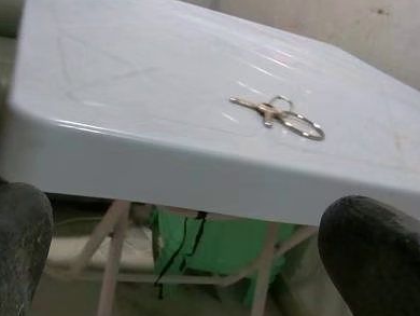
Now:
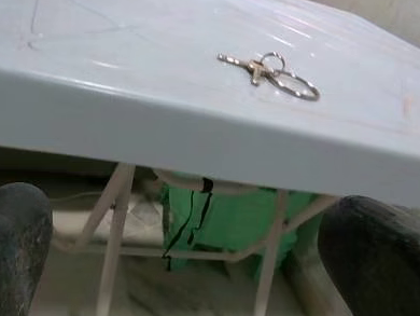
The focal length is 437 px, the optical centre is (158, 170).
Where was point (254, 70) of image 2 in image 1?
[265, 112]
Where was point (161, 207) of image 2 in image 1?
[150, 232]
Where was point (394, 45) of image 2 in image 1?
[375, 78]
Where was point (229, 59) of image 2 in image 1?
[241, 102]
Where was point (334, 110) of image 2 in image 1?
[339, 149]
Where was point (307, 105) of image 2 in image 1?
[314, 144]
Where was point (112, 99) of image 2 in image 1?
[150, 147]
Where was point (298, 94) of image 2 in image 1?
[306, 134]
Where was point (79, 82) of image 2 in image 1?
[120, 131]
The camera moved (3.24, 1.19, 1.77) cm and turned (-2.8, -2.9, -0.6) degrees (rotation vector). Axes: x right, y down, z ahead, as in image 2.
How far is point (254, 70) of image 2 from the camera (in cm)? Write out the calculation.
Match in image 1: (265, 112)
Lens distortion: small
Without the rotation = (265, 112) rotated by (2.8, 2.9, 0.6) degrees = (290, 90)
Disparity in x = 290 - 254 = 36 px
Pixels from centre = 290 - 158 = 132 px
Depth = (focal length · move right - pixels from centre · move ahead) / disparity = (437 · 3.24 - 132 · 1.77) / 36 = (1415.88 - 233.64) / 36 = 1182.24 / 36 = 32.8 cm
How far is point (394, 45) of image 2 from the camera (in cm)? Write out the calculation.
Match in image 1: (375, 78)
Lens distortion: small
Without the rotation = (375, 78) rotated by (2.8, 2.9, 0.6) degrees = (407, 55)
Disparity in x = 407 - 394 = 13 px
Pixels from centre = 407 - 158 = 249 px
Depth = (focal length · move right - pixels from centre · move ahead) / disparity = (437 · 3.24 - 249 · 1.77) / 13 = (1415.88 - 440.73) / 13 = 975.15 / 13 = 75.0 cm
